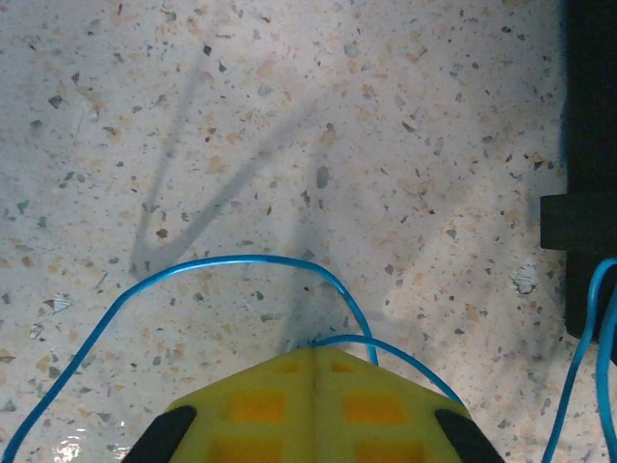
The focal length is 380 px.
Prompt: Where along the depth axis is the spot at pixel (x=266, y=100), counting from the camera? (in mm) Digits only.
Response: 92

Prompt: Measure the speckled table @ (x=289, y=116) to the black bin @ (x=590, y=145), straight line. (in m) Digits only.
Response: 0.08

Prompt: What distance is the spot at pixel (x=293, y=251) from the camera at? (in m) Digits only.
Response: 0.09

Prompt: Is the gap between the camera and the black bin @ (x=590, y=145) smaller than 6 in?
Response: Yes.

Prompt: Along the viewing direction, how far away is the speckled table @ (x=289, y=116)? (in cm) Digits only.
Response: 9

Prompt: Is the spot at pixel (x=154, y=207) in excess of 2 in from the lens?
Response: Yes.

